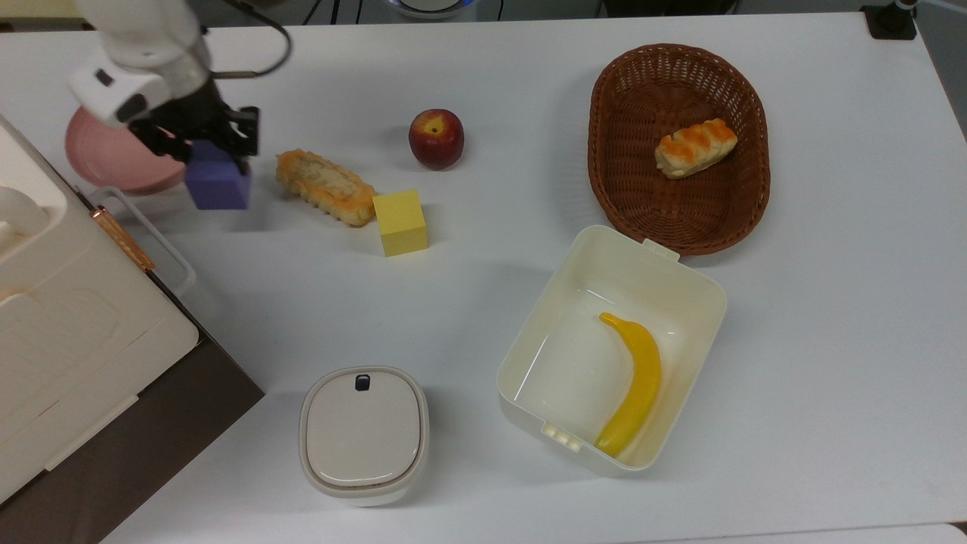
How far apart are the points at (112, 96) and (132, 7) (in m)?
0.099
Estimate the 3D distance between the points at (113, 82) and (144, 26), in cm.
7.7
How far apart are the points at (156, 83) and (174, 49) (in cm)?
3.8
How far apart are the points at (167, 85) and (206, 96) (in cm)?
5.6
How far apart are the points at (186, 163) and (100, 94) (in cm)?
19.0
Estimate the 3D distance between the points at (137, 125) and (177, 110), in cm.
8.9
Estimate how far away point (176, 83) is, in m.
0.634
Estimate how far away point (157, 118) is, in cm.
68.8
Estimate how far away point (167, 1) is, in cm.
56.8
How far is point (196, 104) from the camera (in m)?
0.680
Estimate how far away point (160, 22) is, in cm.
57.4
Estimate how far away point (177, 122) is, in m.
0.689
